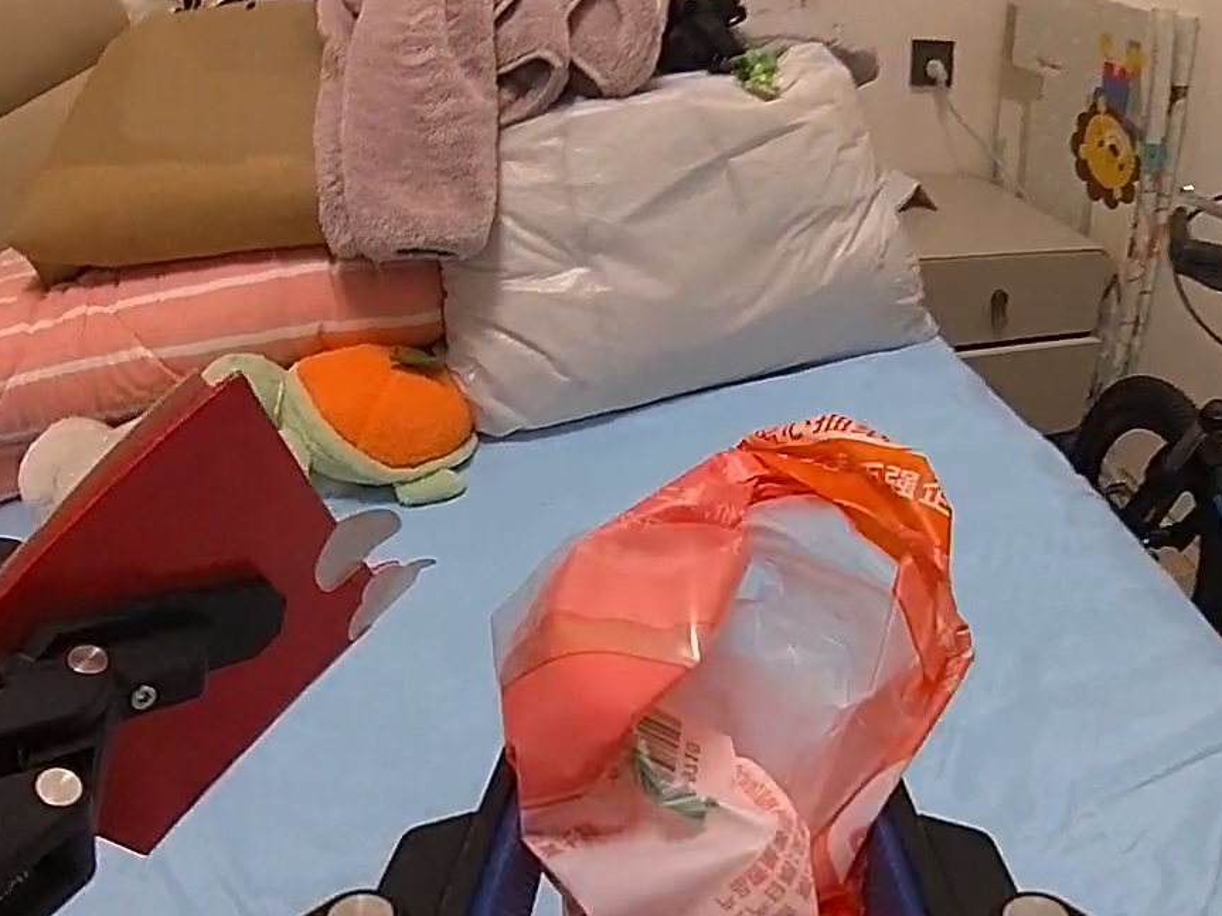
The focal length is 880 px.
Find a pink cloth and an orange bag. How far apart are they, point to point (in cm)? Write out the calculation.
Pink cloth: at (465, 19), depth ≈ 65.4 cm
Orange bag: at (724, 677), depth ≈ 10.0 cm
Offset across the image ≈ 51.8 cm
Depth offset = 65.4 − 10.0 = 55.4 cm
Total distance = √(offset across the image² + depth offset²) = √(51.8² + 55.4²) = 75.8 cm
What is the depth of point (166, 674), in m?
0.126
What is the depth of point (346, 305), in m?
0.733
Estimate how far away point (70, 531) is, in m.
0.114
